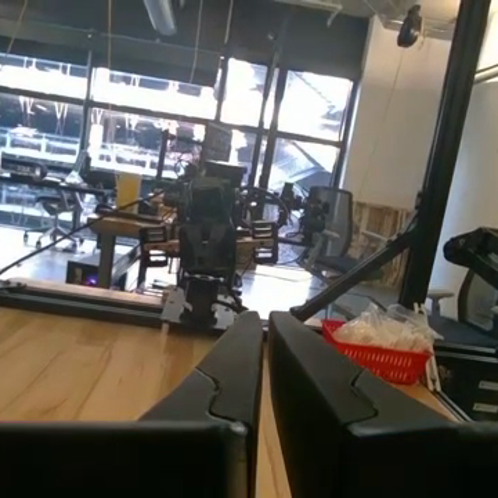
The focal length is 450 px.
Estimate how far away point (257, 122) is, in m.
4.383
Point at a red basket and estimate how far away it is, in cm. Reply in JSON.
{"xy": [397, 365], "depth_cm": 67.8}
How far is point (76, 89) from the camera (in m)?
4.338
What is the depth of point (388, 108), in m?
4.253
